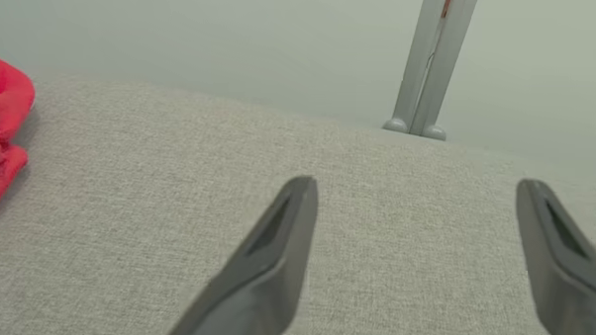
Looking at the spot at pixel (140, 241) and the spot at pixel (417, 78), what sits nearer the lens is the spot at pixel (140, 241).
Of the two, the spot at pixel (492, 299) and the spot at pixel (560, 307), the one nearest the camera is the spot at pixel (560, 307).
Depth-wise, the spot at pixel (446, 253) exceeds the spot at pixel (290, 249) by 20.3cm.
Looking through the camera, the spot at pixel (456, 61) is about 71.6cm away.
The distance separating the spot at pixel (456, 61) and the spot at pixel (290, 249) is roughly 69.8cm.
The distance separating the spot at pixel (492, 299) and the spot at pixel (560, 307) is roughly 20.6cm.
